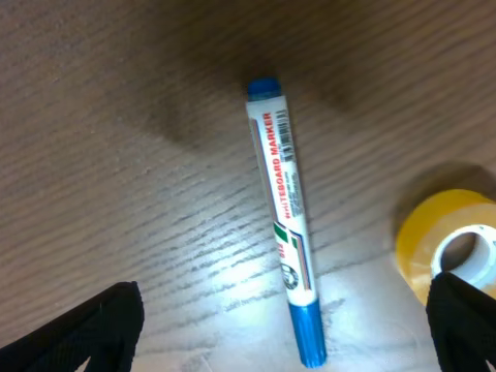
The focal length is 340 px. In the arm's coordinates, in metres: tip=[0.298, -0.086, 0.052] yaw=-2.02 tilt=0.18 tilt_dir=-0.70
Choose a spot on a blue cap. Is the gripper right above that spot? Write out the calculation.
Blue cap: pixel (305, 314)
Where the gripper would land: (272, 233)
Gap right in the picture ~ 0.016 m
Gap up in the picture ~ -0.041 m
Picture right, in the arm's axes = (cos(yaw), sin(yaw)) = (cos(-2.02), sin(-2.02)) = (-0.434, -0.901)
Picture up, in the arm's axes = (-sin(yaw), cos(yaw)) = (0.901, -0.434)
Move = gap right * picture right + gap up * picture up = 0.016 * (-0.434, -0.901) + (-0.041) * (0.901, -0.434) = (-0.044, 0.003) m
Target = tip + move = (0.298, -0.086) + (-0.044, 0.003) = (0.254, -0.083) m
Distance to move = sqrt((-0.044)**2 + 0.003**2) = 0.044 m
Lined up (within 0.02 m)? 0.044 >= 0.02, so no
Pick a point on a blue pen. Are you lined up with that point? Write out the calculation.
Blue pen: pixel (266, 104)
Where the gripper would land: (272, 233)
Gap right in the picture ~ -0.002 m
Gap up in the picture ~ 0.055 m
Picture right, in the arm's axes = (cos(yaw), sin(yaw)) = (cos(-2.02), sin(-2.02)) = (-0.434, -0.901)
Picture up, in the arm's axes = (-sin(yaw), cos(yaw)) = (0.901, -0.434)
Move = gap right * picture right + gap up * picture up = -0.002 * (-0.434, -0.901) + 0.055 * (0.901, -0.434) = (0.050, -0.022) m
Target = tip + move = (0.298, -0.086) + (0.050, -0.022) = (0.348, -0.108) m
Distance to move = sqrt(0.050**2 + (-0.022)**2) = 0.055 m
Lined up (within 0.02 m)? 0.055 >= 0.02, so no
